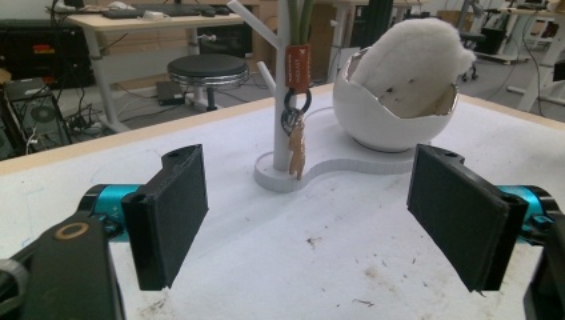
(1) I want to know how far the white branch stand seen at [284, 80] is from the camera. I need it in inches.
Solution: 10.0 inches
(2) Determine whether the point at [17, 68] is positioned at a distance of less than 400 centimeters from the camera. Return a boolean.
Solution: true
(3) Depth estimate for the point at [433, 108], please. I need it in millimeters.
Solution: 340 millimeters
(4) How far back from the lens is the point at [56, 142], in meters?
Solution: 1.360 meters
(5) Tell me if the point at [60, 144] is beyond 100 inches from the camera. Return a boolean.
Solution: false
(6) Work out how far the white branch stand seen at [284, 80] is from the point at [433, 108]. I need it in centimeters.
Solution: 19.7 centimeters
